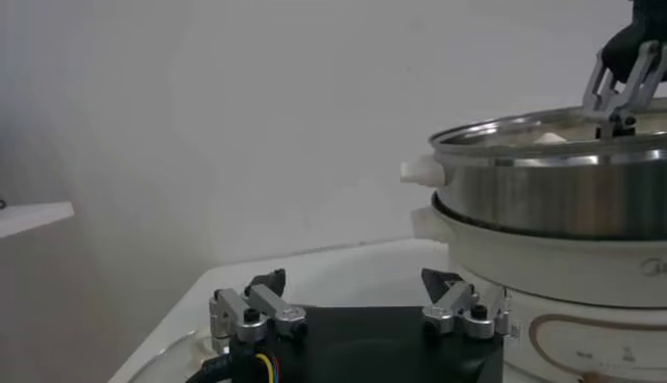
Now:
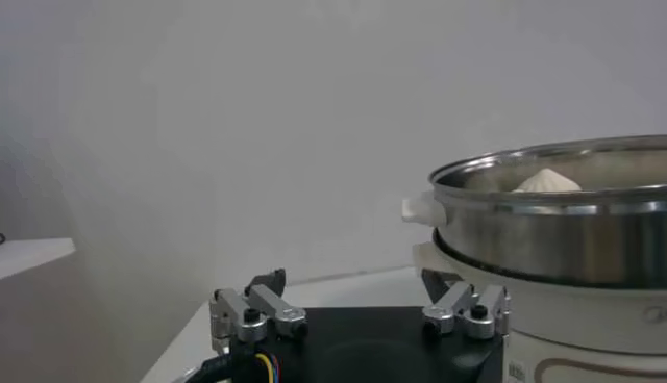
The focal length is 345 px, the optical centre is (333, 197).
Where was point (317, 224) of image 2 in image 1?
[316, 196]
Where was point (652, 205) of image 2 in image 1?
[656, 153]
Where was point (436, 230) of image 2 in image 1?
[435, 194]
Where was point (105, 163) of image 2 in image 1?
[103, 134]
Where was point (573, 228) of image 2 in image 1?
[574, 180]
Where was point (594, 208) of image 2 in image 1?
[596, 158]
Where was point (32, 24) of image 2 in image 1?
out of view
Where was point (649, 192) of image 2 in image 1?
[653, 139]
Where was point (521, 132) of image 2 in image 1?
[525, 104]
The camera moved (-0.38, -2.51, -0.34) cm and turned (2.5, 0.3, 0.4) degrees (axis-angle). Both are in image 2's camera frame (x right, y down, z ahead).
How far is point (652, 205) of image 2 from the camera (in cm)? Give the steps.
Same point in image 1: (656, 153)
Lens distortion: small
With the camera's turn undone = (656, 153) rotated by (-2.5, -0.3, -0.4) degrees = (651, 166)
Disparity in y = 166 - 205 = -39 px
Pixels from centre = 166 - 197 = -31 px
Depth = (focal length × move down - pixels from centre × move ahead) / disparity = (345 × (-2.51) - (-31) × (-0.34)) / (-39) = (-865.95 - 10.54) / (-39) = -876.49 / (-39) = 22.5 cm
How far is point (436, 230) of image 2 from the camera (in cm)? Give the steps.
Same point in image 1: (435, 194)
Lens distortion: small
With the camera's turn undone = (435, 194) rotated by (-2.5, -0.3, -0.4) degrees = (433, 208)
Disparity in y = 208 - 230 = -22 px
Pixels from centre = 208 - 197 = 11 px
Depth = (focal length × move down - pixels from centre × move ahead) / disparity = (345 × (-2.51) - 11 × (-0.34)) / (-22) = (-865.95 - (-3.74)) / (-22) = -862.21 / (-22) = 39.2 cm
